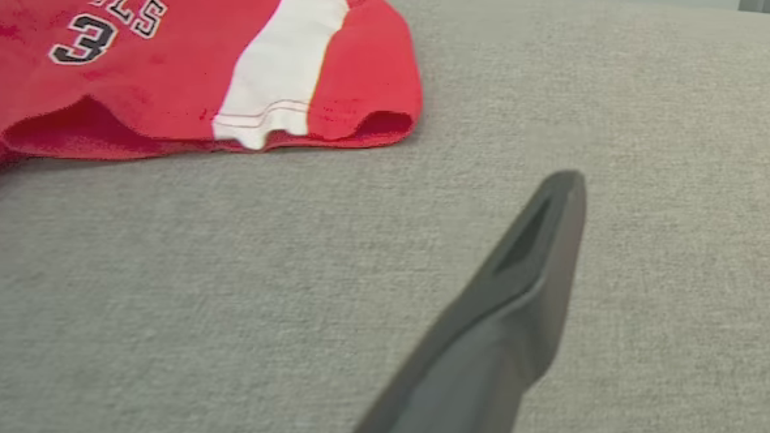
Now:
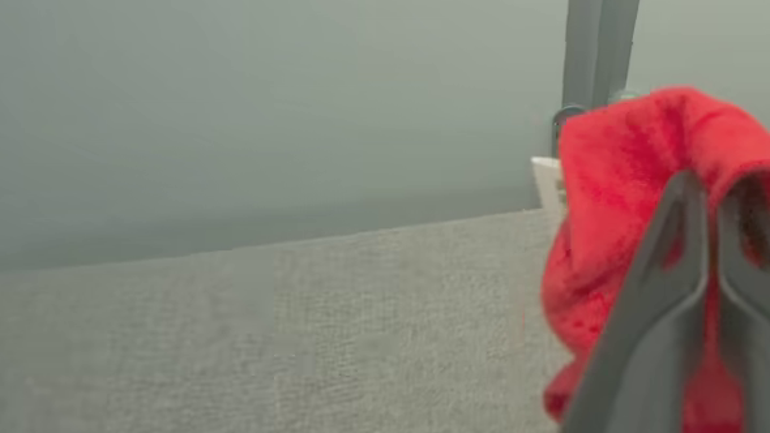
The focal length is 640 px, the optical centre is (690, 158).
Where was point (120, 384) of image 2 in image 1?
[494, 1]
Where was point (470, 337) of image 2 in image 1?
[695, 19]
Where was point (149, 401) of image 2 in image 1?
[511, 7]
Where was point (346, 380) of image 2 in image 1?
[622, 19]
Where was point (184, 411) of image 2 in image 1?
[532, 12]
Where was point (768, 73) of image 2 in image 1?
out of view
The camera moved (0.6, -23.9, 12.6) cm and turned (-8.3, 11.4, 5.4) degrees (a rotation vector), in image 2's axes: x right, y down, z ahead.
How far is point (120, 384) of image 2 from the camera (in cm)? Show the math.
Match in image 1: (494, 1)
Lens distortion: too large to triangulate
Estimated depth ≈ 24.9 cm
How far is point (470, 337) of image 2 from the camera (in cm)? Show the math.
Match in image 1: (695, 19)
Lens distortion: small
Without the rotation = (695, 19) rotated by (8.3, -11.4, -5.4) degrees = (545, -80)
Parallax in y = -80 - 337 = -417 px
Pixels from centre = -80 - 158 = -238 px
Depth = (focal length * move down - pixels from centre * move ahead) / parallax = (640 * (-23.9) - (-238) * 12.6) / (-417) = (-15296 - (-2998.8)) / (-417) = -12297.2 / (-417) = 29.5 cm
